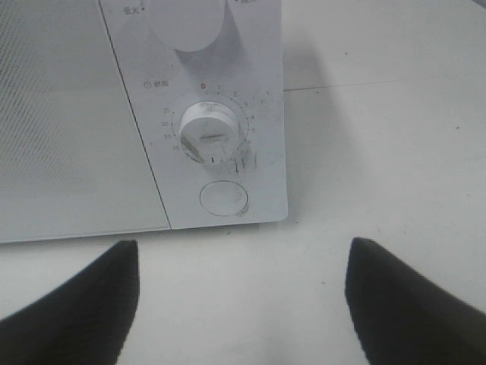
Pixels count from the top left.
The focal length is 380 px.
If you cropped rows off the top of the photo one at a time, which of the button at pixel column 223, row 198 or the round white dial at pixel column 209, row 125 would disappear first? the round white dial
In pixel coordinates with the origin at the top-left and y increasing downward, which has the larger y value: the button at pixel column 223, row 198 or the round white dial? the button
